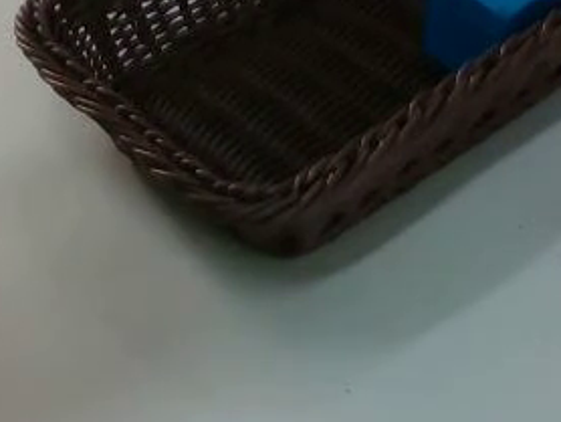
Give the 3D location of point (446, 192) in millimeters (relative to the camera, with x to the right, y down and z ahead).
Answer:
(76, -8, 563)

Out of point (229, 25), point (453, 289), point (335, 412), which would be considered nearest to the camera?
point (335, 412)

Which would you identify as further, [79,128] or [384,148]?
[79,128]

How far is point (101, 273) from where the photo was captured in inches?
21.36

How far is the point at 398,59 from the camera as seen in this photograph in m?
0.617

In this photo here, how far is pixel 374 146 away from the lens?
1.620 ft

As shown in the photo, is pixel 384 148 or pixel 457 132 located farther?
pixel 457 132

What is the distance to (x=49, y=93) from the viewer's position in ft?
2.081

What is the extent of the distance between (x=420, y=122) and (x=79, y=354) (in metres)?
0.170

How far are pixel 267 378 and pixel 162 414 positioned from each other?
45mm

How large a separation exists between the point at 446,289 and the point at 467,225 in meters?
0.040

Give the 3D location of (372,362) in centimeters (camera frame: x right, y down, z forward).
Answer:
(3.7, 6.1, 49.5)

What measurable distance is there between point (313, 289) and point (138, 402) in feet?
0.300

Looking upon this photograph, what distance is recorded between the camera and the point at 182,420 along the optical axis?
0.481 meters

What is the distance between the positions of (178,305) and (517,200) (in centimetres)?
16.0

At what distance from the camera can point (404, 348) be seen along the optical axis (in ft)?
1.638

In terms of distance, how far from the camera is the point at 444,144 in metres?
0.546

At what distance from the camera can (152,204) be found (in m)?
0.571

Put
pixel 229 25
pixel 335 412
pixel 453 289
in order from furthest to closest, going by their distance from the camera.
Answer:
pixel 229 25 > pixel 453 289 > pixel 335 412

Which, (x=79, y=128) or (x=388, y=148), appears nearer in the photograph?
(x=388, y=148)

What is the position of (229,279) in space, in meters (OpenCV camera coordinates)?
(-0.022, 0.030, 0.534)

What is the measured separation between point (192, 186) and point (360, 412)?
0.111m

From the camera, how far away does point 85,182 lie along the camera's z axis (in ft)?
1.922
